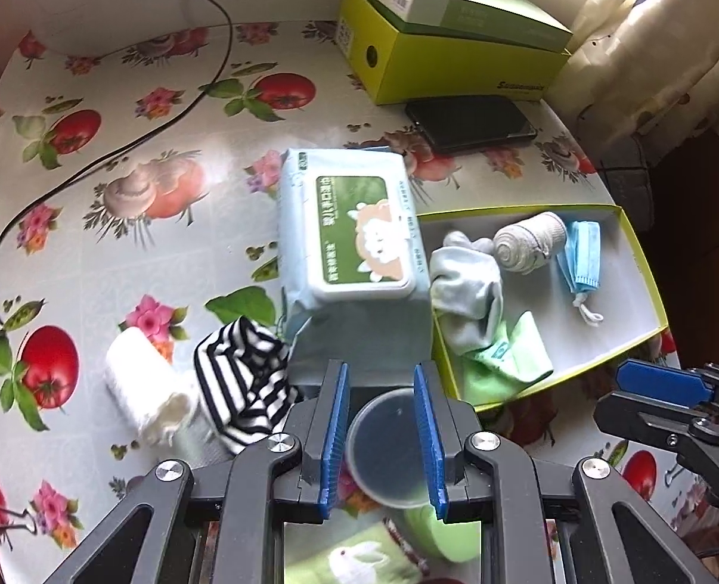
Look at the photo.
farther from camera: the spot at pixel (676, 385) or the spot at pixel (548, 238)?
the spot at pixel (548, 238)
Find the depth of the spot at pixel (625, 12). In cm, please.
about 29.8 centimeters
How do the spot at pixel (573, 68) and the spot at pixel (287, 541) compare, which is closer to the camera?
the spot at pixel (287, 541)
